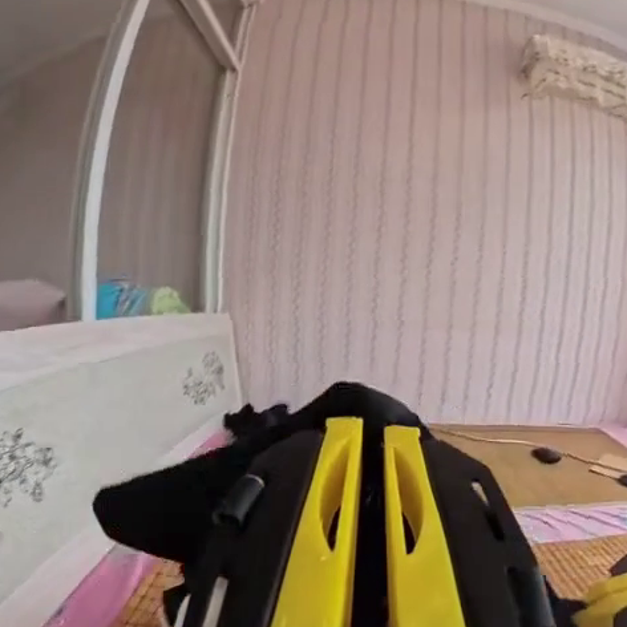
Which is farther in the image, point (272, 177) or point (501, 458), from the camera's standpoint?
point (272, 177)

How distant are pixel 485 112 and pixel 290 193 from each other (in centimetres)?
108.3

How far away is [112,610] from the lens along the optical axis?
1.731ft

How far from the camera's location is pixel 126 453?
0.91 meters

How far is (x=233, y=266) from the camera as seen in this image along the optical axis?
1.90 m

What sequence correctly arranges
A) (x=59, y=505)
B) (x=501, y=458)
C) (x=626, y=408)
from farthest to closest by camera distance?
(x=626, y=408) > (x=501, y=458) > (x=59, y=505)

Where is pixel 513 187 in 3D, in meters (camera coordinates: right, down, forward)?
(0.984, -0.703, 1.744)

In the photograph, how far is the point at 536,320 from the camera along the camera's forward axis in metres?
1.77

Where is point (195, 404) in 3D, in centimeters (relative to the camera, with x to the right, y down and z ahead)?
(-46.0, 32.8, 139.1)

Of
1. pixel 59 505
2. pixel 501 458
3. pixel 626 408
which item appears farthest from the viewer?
pixel 626 408

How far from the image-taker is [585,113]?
1.66m

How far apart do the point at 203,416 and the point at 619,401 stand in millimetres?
2299

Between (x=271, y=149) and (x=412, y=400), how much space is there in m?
1.45

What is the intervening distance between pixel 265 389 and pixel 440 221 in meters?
1.23

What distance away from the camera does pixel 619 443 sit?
1.42m

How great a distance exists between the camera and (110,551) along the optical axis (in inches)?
28.27

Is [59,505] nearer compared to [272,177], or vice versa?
[59,505]

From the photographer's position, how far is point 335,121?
5.946 ft

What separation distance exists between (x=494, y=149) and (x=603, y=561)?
73.92 inches

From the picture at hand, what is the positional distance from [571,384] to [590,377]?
0.13 meters

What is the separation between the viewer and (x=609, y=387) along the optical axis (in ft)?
5.66

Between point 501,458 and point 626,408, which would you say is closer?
point 501,458

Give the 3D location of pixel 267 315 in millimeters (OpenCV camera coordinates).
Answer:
(-230, 5, 1908)
